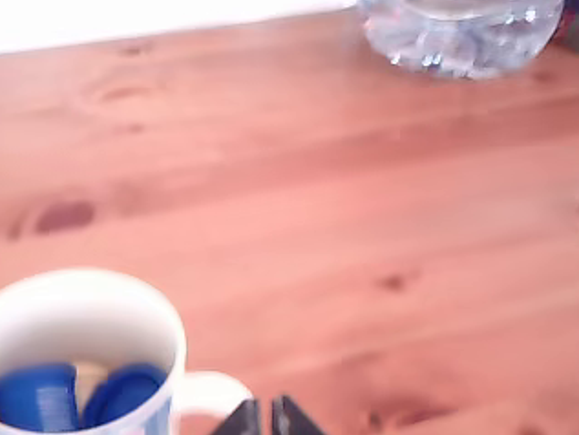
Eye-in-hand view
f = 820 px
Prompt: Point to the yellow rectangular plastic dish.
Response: I can't tell, because I don't see any yellow rectangular plastic dish.

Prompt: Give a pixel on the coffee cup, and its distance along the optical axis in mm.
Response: (73, 417), 297 millimeters

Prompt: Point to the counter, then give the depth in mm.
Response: (424, 289), 448 millimeters

